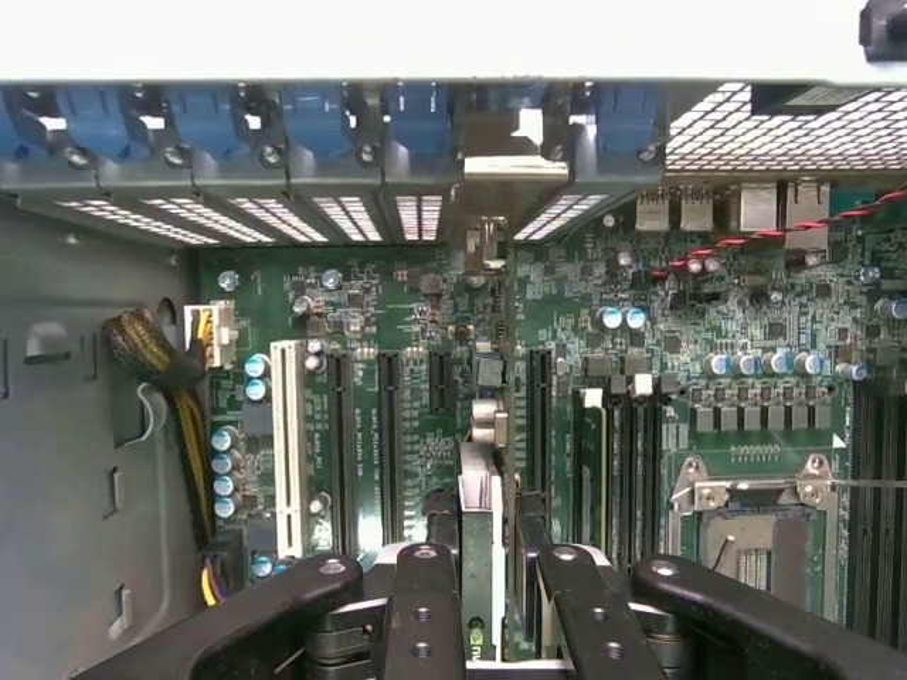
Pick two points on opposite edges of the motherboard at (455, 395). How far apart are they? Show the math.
Real span ≈ 28.4 cm
Opposite edges: (208, 385), (884, 415)
Span in the image = √((884 - 208)² + (415 - 385)²) = 677 px
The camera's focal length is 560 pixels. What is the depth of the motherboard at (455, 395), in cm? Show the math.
Distance = focal length × real span / span in the image = 560 × 28.4 / 677 = 23.5 cm
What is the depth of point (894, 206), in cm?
21.9
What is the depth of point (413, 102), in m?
0.103
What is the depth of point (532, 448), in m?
0.230
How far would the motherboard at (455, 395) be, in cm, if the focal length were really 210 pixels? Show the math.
Distance = focal length × real span / span in the image = 210 × 28.4 / 677 = 8.8 cm
